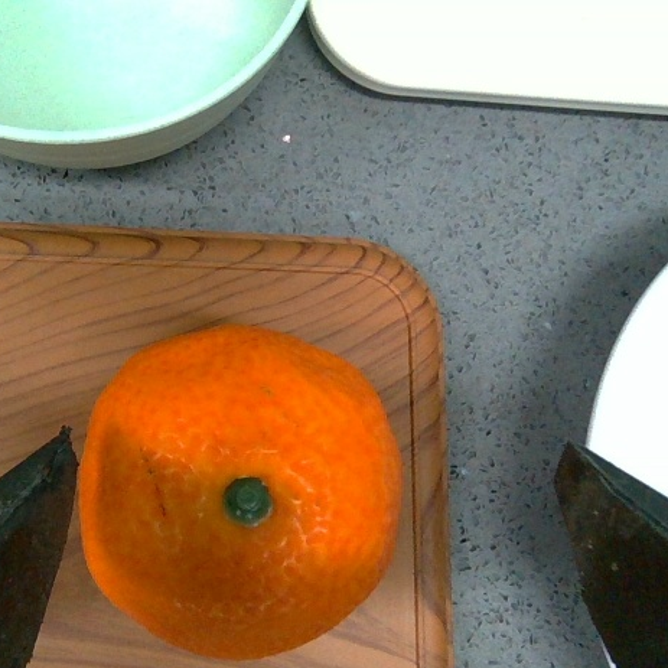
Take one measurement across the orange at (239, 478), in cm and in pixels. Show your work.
Real size ~ 6.4 cm
Edge pixels: (228, 657), (250, 328)
Size in pixels = sqrt((250 - 228)**2 + (657 - 328)**2) = 330 px
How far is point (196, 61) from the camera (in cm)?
19.4
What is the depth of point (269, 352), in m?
0.115
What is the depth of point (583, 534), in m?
0.092
